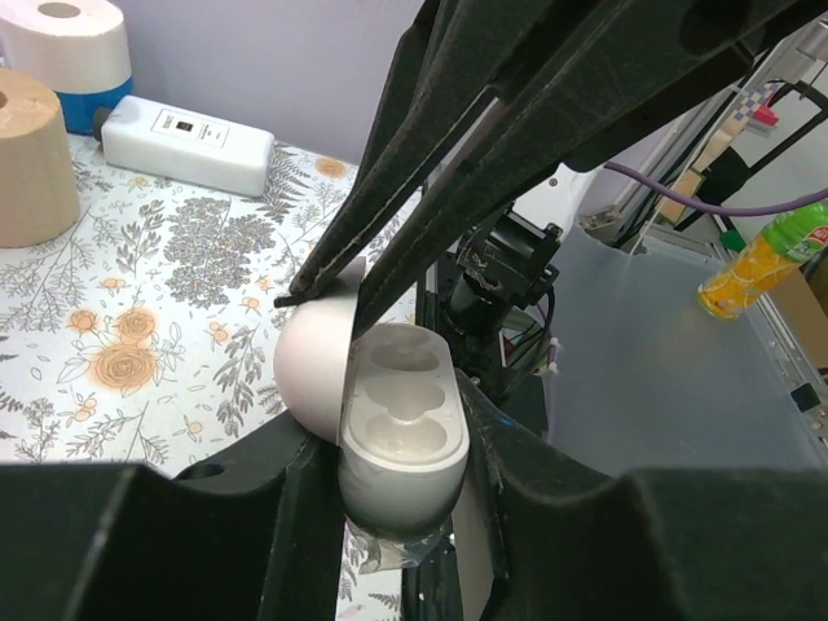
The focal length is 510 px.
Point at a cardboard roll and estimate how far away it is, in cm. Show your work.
Position in the image: (26, 155)
Edge pixels: (40, 83), (40, 242)
Size in the image = 242 - 83 = 159 px
Physical size ≈ 13.0 cm
Distance = focal length × physical size / size in the image = 510 × 13.0 / 159 = 41.7 cm
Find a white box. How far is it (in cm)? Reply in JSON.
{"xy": [188, 136], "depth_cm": 52.9}
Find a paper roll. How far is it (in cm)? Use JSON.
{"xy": [58, 45], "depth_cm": 47.6}
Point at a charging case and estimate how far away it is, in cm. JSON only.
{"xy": [401, 434], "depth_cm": 9.1}
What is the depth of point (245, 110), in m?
0.668
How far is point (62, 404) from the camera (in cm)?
36.0
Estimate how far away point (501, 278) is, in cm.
43.6
